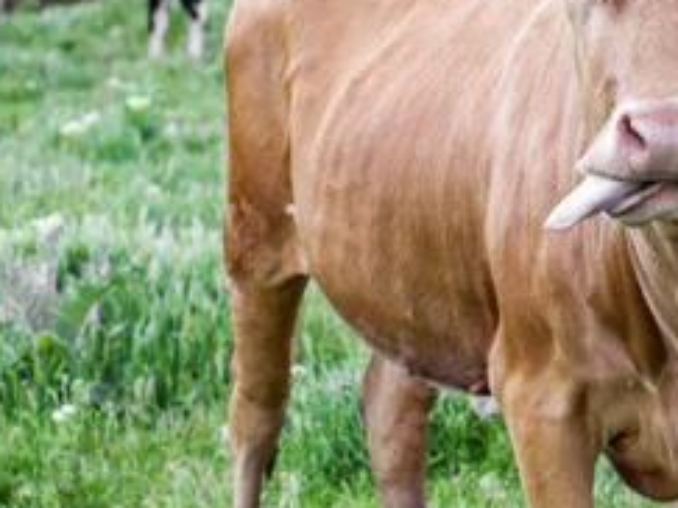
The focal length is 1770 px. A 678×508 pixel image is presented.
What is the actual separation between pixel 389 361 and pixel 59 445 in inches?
46.8

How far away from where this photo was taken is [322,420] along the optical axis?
4965 millimetres

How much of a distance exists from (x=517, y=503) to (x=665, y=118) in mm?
2164

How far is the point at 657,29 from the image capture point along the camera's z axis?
8.93ft

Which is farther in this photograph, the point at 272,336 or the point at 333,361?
the point at 333,361

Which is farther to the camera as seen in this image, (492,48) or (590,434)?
(492,48)

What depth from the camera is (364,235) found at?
3893 mm

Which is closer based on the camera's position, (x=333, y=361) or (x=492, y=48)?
(x=492, y=48)

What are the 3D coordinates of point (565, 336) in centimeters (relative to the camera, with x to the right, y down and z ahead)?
(40, 15, 315)

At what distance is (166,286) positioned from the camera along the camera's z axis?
5.67 metres

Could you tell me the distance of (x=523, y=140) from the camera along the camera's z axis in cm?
333

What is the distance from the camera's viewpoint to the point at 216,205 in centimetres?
733

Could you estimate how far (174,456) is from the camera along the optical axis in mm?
5055

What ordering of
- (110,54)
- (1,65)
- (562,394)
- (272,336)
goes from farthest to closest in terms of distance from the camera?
(110,54) → (1,65) → (272,336) → (562,394)

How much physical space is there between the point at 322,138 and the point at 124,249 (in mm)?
1961

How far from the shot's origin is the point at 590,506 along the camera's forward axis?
3.19 meters

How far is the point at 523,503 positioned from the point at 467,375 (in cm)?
93

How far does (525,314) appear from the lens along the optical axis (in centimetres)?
324

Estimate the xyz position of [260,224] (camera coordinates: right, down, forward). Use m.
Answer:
(-0.19, -0.07, 4.46)

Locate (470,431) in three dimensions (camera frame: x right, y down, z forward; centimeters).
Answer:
(37, 50, 500)

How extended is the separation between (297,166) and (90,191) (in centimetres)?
352

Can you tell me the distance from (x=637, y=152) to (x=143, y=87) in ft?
28.7

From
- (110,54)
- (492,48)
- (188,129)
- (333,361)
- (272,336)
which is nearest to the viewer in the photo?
(492,48)
